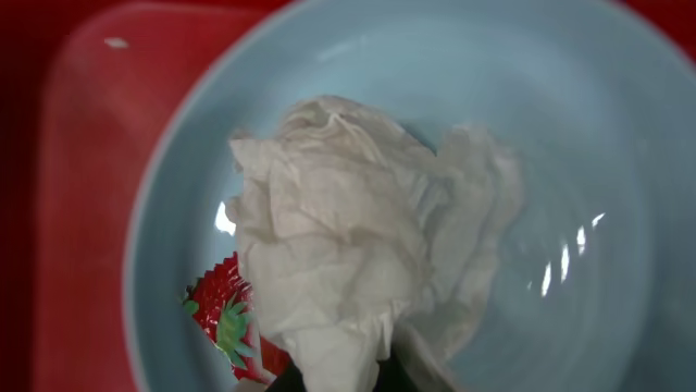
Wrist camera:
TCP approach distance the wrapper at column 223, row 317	0.014 meters
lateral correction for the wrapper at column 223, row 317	left
